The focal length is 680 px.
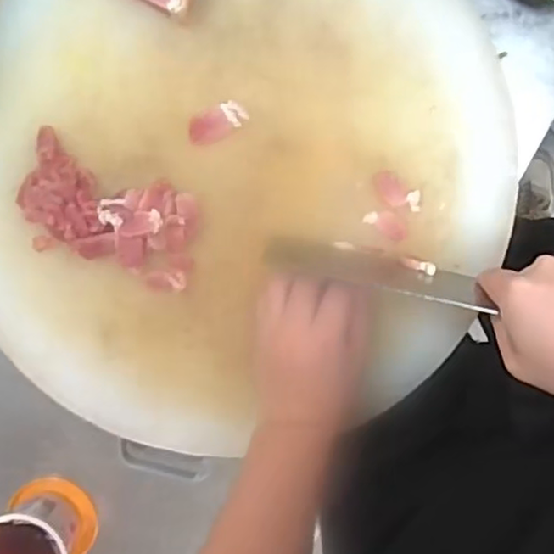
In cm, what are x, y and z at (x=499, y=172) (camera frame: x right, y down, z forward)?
(17.2, -8.1, 51.5)

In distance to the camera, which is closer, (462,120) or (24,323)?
(462,120)

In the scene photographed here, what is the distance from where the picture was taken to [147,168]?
54.5 centimetres

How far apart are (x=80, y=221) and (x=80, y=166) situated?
0.150 ft

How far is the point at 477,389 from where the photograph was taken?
1.674 feet

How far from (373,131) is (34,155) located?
27.5cm

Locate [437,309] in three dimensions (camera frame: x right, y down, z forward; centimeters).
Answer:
(13.1, 2.6, 55.2)

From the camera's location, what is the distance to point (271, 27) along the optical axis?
51.8 cm

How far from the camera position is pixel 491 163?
51.4 centimetres

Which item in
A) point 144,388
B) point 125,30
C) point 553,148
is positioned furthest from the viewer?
point 553,148

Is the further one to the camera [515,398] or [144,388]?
[144,388]

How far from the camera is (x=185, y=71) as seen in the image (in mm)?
530

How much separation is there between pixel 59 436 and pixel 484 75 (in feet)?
1.612

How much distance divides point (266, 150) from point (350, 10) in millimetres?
126

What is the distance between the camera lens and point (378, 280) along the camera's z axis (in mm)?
524

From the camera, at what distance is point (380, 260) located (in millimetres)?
530

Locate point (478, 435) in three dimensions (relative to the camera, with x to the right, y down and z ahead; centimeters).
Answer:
(13.5, 10.6, 45.9)

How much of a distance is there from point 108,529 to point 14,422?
13.3 cm

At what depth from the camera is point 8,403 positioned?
63.9cm

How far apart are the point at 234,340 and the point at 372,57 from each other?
255 mm

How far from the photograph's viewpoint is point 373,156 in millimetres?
523

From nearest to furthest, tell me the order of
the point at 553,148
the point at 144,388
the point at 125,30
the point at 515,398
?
the point at 515,398
the point at 125,30
the point at 144,388
the point at 553,148

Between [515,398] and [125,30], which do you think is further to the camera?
[125,30]
